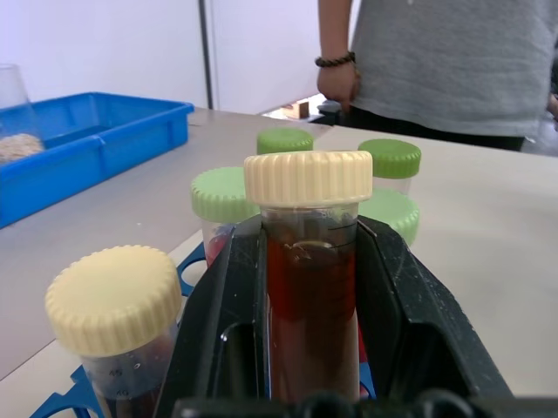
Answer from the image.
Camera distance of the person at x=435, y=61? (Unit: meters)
0.635 m.
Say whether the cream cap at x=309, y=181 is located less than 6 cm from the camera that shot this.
No.
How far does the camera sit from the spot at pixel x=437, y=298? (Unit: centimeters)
6.2 cm.
